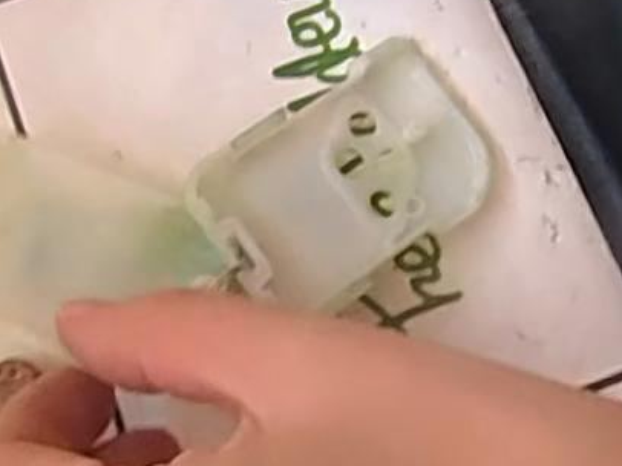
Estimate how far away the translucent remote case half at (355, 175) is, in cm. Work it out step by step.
Endpoints: (233, 272), (472, 112)
True size ≈ 5.7 cm
Size in pixels = √((472 - 233)² + (272 - 112)²) = 288 px
Focal length ≈ 900 px
Depth = focal length × true size / size in pixels = 900 × 5.7 / 288 = 17.8 cm
